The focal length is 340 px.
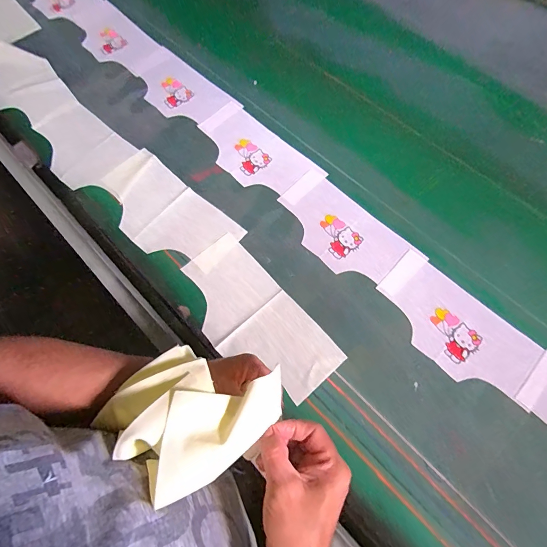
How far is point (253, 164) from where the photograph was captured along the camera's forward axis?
710 mm

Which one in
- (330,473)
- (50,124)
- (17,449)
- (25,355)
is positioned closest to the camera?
(17,449)

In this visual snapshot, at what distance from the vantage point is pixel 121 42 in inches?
33.43

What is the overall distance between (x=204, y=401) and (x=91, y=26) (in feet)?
3.50

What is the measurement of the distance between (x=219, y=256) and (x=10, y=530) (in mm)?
461

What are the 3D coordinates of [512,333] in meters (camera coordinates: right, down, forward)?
(0.392, 0.099, 0.567)

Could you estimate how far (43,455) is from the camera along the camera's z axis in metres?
0.26

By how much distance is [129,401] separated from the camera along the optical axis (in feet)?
1.16

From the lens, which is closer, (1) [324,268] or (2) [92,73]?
(1) [324,268]

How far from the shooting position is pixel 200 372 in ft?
1.15

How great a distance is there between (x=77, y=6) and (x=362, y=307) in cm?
112.3

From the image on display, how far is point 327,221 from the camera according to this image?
65.2 centimetres

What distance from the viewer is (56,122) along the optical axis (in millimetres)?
749

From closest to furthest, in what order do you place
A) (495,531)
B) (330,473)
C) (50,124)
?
(330,473) < (495,531) < (50,124)

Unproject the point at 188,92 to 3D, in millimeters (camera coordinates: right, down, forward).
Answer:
(-191, -408, 778)

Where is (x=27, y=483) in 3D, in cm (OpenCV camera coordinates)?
(-16.9, 14.4, 23.8)

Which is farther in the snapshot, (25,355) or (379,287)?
(379,287)

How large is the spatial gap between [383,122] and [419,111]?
8.4 centimetres

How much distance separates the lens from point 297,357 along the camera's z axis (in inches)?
21.62

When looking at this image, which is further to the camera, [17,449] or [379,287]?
[379,287]

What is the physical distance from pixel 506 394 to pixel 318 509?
39.4 centimetres

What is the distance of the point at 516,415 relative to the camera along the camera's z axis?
522 mm

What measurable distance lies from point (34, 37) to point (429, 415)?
1.23m
